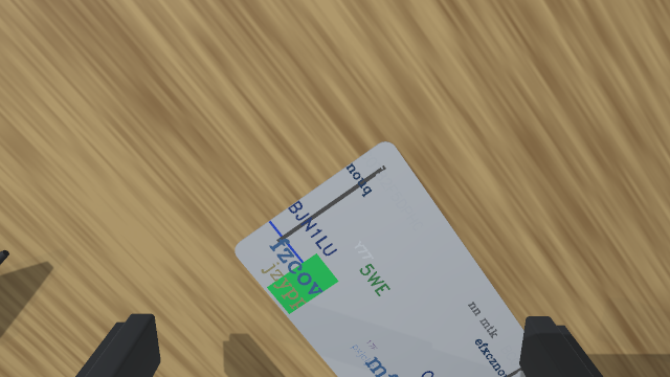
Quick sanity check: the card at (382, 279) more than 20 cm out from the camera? no
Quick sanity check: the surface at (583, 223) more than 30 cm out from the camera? no
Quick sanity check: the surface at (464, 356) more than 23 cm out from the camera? no
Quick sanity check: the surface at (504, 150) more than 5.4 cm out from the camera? yes
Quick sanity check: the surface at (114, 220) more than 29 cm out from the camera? no
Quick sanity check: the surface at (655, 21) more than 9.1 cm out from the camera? yes
